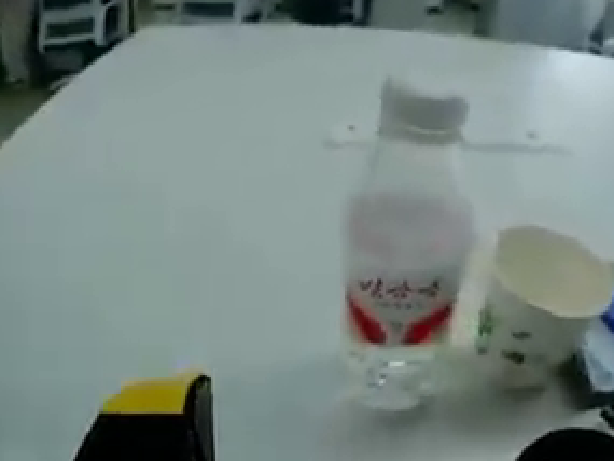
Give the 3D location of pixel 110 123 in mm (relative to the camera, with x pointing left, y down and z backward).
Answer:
(264, -125, -548)

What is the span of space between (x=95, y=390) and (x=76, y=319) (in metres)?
0.06

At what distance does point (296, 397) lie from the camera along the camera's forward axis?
0.25 metres

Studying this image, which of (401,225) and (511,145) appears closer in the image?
(401,225)

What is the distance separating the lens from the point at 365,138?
508mm

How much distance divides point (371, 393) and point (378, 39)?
81.1 cm

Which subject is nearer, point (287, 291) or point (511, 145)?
point (287, 291)

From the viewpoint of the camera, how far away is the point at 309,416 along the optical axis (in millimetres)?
243

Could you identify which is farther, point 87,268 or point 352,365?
point 87,268

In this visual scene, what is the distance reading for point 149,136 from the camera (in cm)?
51.5

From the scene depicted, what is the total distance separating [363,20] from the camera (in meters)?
2.83

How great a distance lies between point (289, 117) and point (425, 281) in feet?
1.36

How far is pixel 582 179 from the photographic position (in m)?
0.44

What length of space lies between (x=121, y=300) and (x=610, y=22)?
2876mm

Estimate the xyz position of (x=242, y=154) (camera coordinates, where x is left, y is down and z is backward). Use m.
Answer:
(0.071, -0.078, -0.482)

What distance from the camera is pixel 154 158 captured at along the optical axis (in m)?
0.47

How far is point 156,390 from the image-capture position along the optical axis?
0.342 ft
